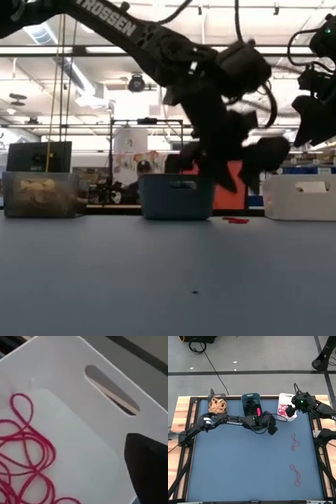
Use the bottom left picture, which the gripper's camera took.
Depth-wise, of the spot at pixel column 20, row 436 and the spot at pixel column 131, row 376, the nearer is the spot at pixel column 20, row 436.
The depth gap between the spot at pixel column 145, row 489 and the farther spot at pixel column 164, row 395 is 139 cm.
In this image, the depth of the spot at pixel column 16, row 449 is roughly 25 cm.
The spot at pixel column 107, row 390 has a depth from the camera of 25 cm.
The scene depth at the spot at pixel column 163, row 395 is 149 cm.
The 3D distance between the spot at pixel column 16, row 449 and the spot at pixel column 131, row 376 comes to 129 cm.
